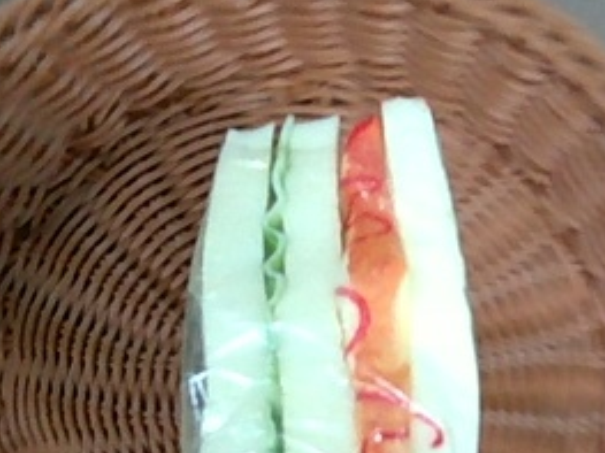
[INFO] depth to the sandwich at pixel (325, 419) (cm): 12.5
